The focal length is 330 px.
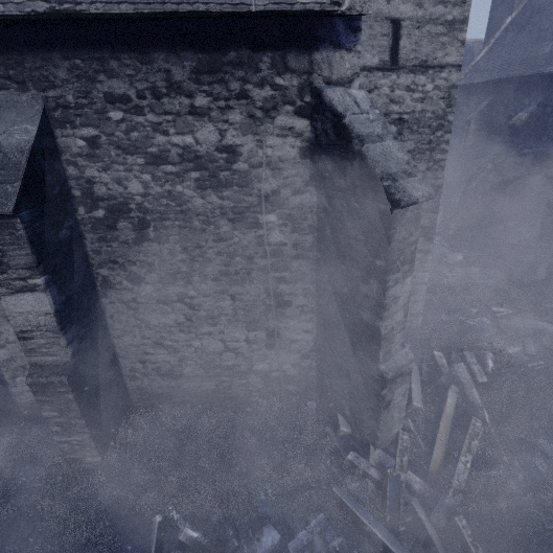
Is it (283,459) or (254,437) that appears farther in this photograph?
(254,437)

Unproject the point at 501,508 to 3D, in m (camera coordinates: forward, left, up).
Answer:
(4.98, -3.40, -3.48)

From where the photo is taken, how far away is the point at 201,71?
4.41m

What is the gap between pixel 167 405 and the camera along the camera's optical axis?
23.5 feet

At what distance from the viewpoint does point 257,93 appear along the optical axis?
177 inches

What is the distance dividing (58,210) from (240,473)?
5.05 m

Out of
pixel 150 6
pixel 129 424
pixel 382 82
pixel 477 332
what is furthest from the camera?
pixel 477 332

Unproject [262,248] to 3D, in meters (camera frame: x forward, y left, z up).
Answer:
(5.54, 0.21, 0.48)

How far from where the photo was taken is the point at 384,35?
6049mm

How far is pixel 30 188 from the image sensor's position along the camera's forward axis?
443cm

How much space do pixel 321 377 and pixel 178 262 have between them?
11.4 ft

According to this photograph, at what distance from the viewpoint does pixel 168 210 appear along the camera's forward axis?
529 centimetres

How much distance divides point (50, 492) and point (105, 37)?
6869 millimetres

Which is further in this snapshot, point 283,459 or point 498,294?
point 498,294

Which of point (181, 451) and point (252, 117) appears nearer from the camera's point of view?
point (252, 117)

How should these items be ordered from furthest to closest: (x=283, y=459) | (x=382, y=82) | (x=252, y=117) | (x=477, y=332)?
(x=477, y=332) → (x=382, y=82) → (x=283, y=459) → (x=252, y=117)

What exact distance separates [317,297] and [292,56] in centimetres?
368

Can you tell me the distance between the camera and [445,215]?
1776 centimetres

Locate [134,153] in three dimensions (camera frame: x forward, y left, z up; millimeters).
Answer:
(4920, 2041, 1798)

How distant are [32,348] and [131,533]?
317 cm

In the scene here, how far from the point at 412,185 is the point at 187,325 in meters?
4.48

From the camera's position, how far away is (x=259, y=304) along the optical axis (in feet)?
19.8

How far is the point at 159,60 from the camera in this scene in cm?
437
